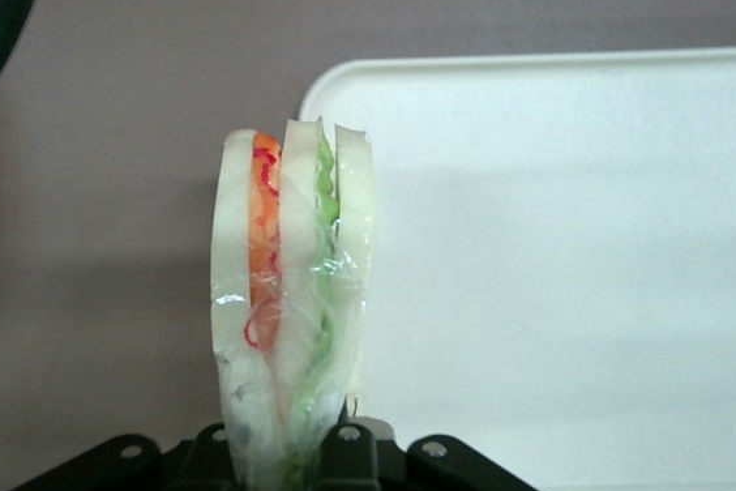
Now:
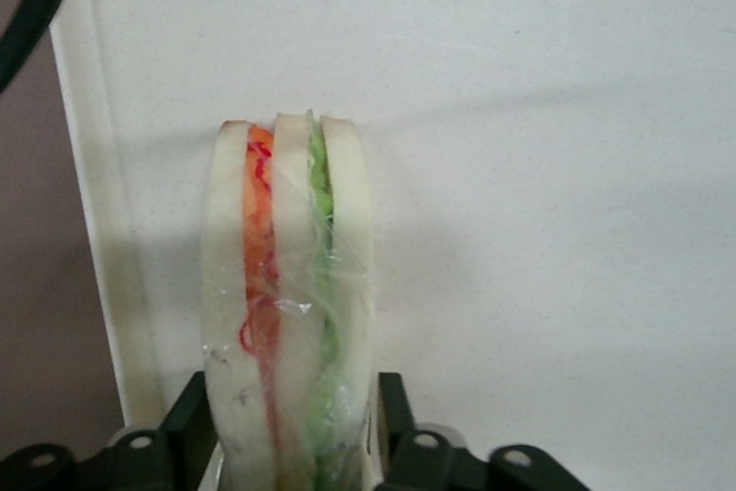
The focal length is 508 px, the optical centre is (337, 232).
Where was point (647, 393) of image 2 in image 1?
[658, 404]
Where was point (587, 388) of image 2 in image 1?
[619, 399]
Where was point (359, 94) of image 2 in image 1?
[490, 201]
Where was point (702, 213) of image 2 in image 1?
[697, 289]
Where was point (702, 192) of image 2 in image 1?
[698, 276]
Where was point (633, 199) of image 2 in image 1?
[656, 278]
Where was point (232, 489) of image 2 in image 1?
moved
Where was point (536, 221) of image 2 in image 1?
[595, 288]
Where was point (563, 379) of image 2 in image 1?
[604, 392]
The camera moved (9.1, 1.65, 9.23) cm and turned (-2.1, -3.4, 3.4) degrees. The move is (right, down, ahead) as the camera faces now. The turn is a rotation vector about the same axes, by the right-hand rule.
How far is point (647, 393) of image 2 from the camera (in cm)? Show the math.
Same point in image 1: (658, 404)
Lens distortion: small
Without the rotation = (658, 404) rotated by (2.1, 3.4, -3.4) degrees = (707, 369)
Parallax in x = 707 - 647 = 60 px
Pixels from centre = 707 - 337 = 370 px
Depth = (focal length * move right - pixels from centre * move ahead) / parallax = (508 * 9.1 - 370 * 9.23) / 60 = (4622.8 - 3415.1) / 60 = 1207.7 / 60 = 20.1 cm
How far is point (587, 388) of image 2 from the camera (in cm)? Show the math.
Same point in image 1: (619, 399)
Lens distortion: small
Without the rotation = (619, 399) rotated by (2.1, 3.4, -3.4) degrees = (666, 366)
Parallax in x = 666 - 587 = 79 px
Pixels from centre = 666 - 337 = 329 px
Depth = (focal length * move right - pixels from centre * move ahead) / parallax = (508 * 9.1 - 329 * 9.23) / 79 = (4622.8 - 3036.67) / 79 = 1586.13 / 79 = 20.1 cm
